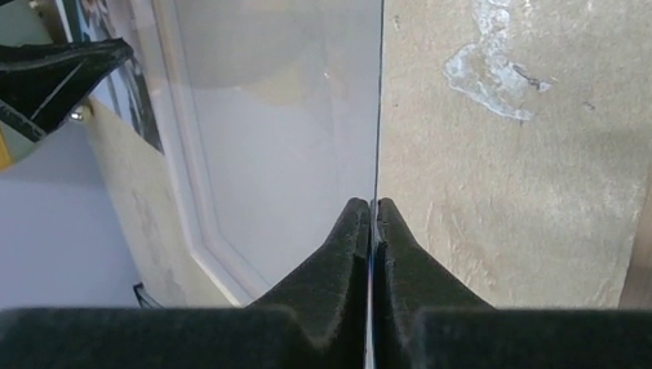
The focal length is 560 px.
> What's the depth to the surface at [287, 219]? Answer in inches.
about 12.3 in
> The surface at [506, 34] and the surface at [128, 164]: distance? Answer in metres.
about 0.540 m
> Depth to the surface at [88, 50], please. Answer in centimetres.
about 36.0 cm
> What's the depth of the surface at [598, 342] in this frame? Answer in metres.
about 0.032 m
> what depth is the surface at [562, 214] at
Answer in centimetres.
about 15.0 cm
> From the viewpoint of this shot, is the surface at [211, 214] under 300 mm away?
no
